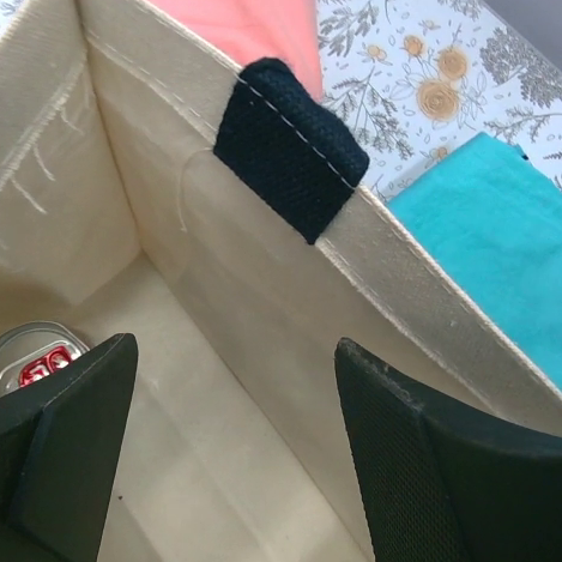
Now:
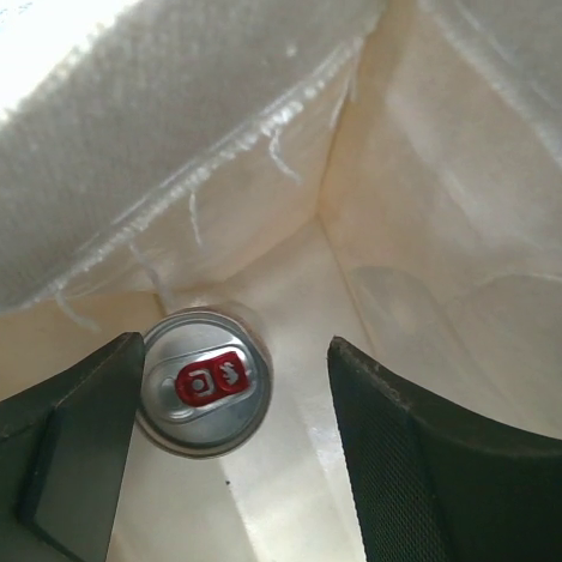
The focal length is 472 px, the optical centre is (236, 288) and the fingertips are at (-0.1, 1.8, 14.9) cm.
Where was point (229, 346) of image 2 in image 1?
[58, 344]
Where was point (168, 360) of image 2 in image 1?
[14, 363]
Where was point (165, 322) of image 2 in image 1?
[14, 331]
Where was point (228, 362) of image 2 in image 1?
[59, 355]
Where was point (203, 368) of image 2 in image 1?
[40, 365]
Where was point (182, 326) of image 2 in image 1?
[28, 334]
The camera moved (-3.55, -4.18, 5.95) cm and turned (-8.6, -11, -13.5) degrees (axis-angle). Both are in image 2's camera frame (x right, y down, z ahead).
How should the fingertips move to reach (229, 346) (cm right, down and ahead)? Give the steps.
Match in image 1: (58, 344)
Lens distortion: small
Corrected for the turn = (58, 344) rotated by (8.6, 11, 13.5) degrees = (156, 242)
Parallax in y = 242 - 346 = -104 px
Pixels from centre = 242 - 288 = -46 px
Depth = (focal length · move down - pixels from centre · move ahead) / parallax = (472 · (-4.18) - (-46) · 5.95) / (-104) = (-1972.96 - (-273.7)) / (-104) = -1699.26 / (-104) = 16.3 cm
Right of the camera = (x - centre x) · depth / focal length = (229 - 236) · 16.3 / 472 = -0.2 cm
Down from the camera = (y - centre y) · depth / focal length = (346 - 288) · 16.3 / 472 = 2.0 cm
From the fingertips = (right, down, depth) - fingertips = (-0.2, 2.0, 16.3) - (-0.1, 1.8, 14.9) = (-0.1, 0.2, 1.4) cm
Is that point where the fingertips would close? maybe
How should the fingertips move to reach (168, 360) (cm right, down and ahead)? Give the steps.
Match in image 1: (14, 363)
Lens distortion: small
Corrected for the turn = (14, 363) rotated by (8.6, 11, 13.5) degrees = (115, 250)
Parallax in y = 250 - 360 = -110 px
Pixels from centre = 250 - 288 = -38 px
Depth = (focal length · move down - pixels from centre · move ahead) / parallax = (472 · (-4.18) - (-38) · 5.95) / (-110) = (-1972.96 - (-226.1)) / (-110) = -1746.86 / (-110) = 15.9 cm
Right of the camera = (x - centre x) · depth / focal length = (168 - 236) · 15.9 / 472 = -2.3 cm
Down from the camera = (y - centre y) · depth / focal length = (360 - 288) · 15.9 / 472 = 2.4 cm
From the fingertips = (right, down, depth) - fingertips = (-2.3, 2.4, 15.9) - (-0.1, 1.8, 14.9) = (-2.2, 0.6, 1.0) cm
Is that point where the fingertips would close? maybe
